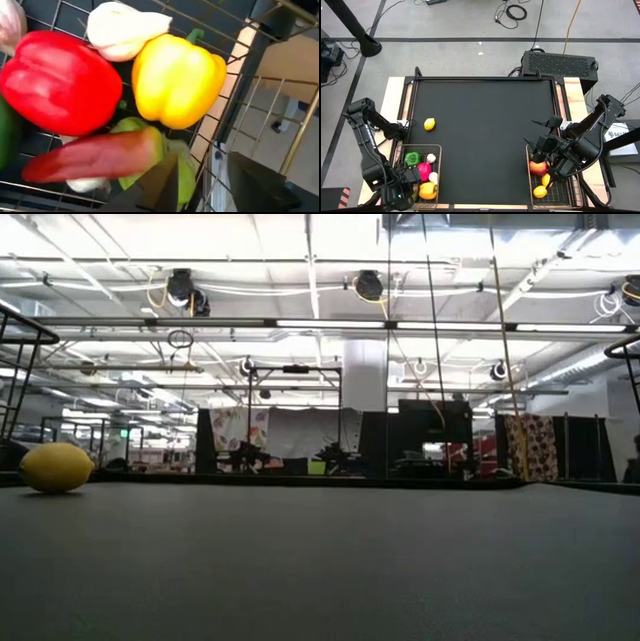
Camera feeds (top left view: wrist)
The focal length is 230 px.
Query: Which way is the red chili seen at (90, 157), left or right of the gripper jaws?
Result: left
Query: How far ahead along the tool axis is the red chili seen at (90, 157) from the TCP?
Result: 7 cm
